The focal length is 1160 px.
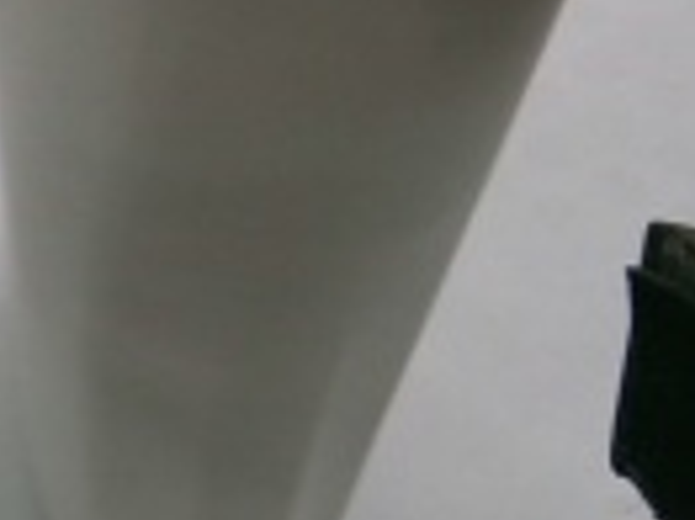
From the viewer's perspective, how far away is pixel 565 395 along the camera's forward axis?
0.250m

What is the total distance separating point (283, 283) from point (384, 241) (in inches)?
0.45

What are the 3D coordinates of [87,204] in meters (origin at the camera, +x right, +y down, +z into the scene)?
(-0.027, -0.006, 0.119)

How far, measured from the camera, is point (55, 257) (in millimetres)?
130

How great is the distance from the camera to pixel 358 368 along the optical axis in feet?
0.472

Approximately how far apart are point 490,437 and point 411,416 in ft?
0.052

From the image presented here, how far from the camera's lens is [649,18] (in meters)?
0.309

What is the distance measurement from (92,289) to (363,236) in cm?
3.2

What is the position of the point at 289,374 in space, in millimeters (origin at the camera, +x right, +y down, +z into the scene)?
(-7, 13, 138)

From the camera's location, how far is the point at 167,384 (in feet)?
0.455

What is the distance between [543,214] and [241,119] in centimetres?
17.5

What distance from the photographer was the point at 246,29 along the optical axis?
0.323ft

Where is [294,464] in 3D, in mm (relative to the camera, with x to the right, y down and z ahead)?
(-8, 27, 155)

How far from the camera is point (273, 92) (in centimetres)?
10.4

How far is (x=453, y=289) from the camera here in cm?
26.0

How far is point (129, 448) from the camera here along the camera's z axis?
15.2 centimetres
